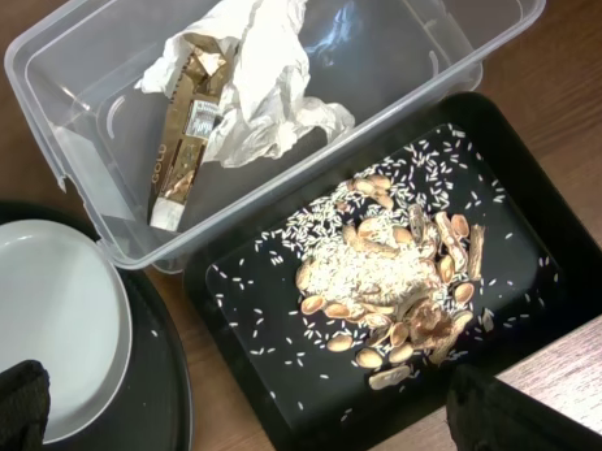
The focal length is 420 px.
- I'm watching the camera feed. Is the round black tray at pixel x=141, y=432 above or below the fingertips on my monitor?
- In the picture, the round black tray at pixel x=141, y=432 is below the fingertips.
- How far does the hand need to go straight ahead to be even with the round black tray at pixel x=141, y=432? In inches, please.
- 7.0 in from the fingertips.
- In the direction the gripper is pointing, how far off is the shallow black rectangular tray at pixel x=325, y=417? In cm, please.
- Roughly 17.3 cm ahead of the tips.
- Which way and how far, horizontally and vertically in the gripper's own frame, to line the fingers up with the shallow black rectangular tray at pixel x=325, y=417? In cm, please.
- The sideways and vertical offset from the gripper's axis to the shallow black rectangular tray at pixel x=325, y=417 is 6.3 cm to the right and 20.6 cm down.
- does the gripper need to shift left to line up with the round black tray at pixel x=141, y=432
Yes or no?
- Yes.
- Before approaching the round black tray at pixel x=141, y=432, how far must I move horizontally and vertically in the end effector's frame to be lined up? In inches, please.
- To center the round black tray at pixel x=141, y=432 on the tool axis, the gripper moves 3.5 in to the left and 9.0 in down.
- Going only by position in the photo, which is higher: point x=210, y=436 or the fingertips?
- In the photo, the fingertips appear higher than point x=210, y=436.
